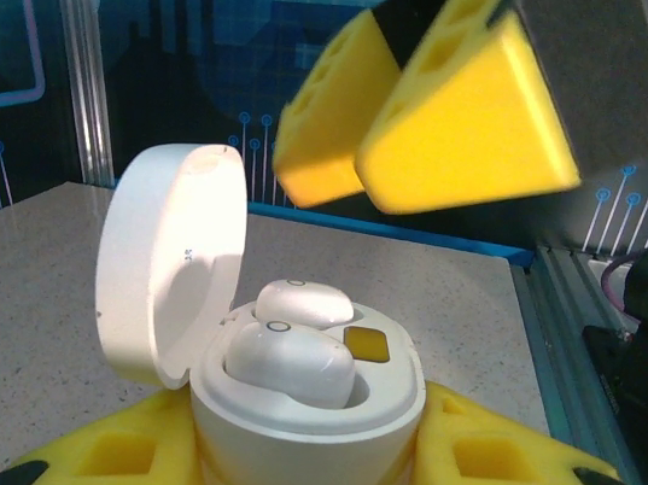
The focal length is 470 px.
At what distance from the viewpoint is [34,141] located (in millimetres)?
689

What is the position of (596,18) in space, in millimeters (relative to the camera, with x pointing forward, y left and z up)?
(85, -48, 40)

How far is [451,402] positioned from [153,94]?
77.6 cm

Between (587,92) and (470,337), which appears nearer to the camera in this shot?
(587,92)

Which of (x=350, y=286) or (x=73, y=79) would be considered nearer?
(x=350, y=286)

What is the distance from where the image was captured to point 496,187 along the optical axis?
91 mm

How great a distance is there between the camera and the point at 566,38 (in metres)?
0.083

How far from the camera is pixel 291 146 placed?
135 mm

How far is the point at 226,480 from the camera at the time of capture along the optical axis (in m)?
0.070

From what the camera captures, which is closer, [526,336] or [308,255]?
[526,336]

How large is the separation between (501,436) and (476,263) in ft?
1.892

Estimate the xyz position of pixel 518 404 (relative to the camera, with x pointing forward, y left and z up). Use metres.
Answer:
(0.388, -0.158, -0.132)

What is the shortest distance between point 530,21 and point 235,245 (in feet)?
0.235

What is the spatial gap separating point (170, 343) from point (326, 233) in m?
0.591

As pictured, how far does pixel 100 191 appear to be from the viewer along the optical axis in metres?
0.744

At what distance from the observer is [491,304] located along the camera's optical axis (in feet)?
1.732

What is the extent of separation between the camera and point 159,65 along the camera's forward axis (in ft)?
2.373

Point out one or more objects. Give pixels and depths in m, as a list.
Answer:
- round white charging case (307,437): 0.062 m
